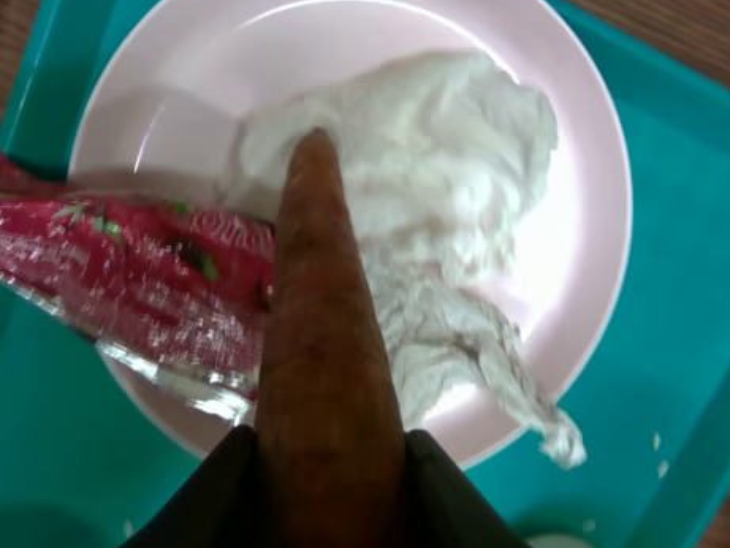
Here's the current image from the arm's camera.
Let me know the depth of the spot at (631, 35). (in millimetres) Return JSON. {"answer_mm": 193}
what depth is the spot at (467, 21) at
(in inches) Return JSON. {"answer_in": 6}
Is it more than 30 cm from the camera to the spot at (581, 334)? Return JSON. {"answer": false}
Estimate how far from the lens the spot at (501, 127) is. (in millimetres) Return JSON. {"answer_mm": 180}
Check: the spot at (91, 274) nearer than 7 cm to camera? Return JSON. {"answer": false}
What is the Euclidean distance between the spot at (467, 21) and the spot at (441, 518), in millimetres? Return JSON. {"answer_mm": 151}
